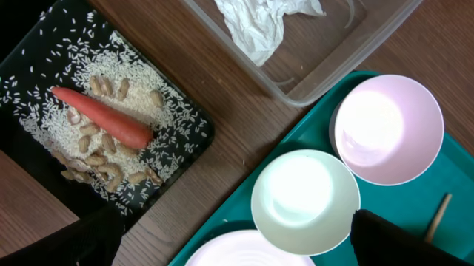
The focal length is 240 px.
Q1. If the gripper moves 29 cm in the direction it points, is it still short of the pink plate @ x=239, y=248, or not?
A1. No

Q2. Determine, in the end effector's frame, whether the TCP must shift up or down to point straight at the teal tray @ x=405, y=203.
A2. down

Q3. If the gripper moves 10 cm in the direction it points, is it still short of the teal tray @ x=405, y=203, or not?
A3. Yes

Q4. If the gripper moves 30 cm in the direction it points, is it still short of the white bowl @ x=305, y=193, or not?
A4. No

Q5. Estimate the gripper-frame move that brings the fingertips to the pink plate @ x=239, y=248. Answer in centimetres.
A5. right: 0.3; down: 19.5; forward: 13.9

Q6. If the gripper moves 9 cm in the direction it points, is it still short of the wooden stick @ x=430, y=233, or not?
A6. Yes

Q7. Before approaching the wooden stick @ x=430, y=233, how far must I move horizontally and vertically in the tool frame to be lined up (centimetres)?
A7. right: 25.1; down: 18.2

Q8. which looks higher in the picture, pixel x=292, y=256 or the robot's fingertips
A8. The robot's fingertips

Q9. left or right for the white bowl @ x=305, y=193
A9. right

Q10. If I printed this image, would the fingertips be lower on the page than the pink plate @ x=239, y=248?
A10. No

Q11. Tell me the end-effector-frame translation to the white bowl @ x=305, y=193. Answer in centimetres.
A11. right: 8.4; down: 12.4; forward: 16.3

